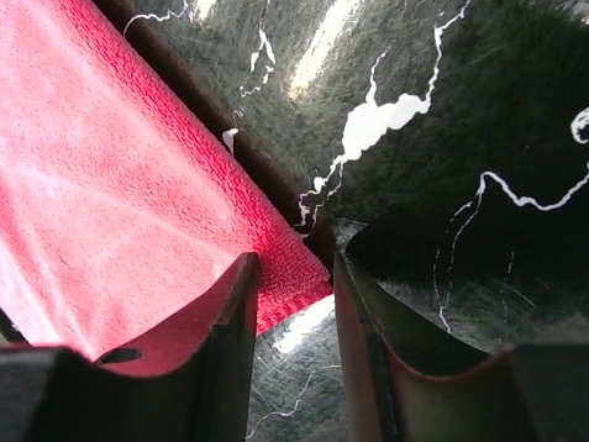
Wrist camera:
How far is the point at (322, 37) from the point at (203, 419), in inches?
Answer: 3.7 inches
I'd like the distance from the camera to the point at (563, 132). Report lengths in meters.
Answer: 0.099 meters
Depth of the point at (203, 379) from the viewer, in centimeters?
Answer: 7.0 centimeters
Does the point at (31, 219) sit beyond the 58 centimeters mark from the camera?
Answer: no
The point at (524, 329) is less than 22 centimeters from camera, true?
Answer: yes
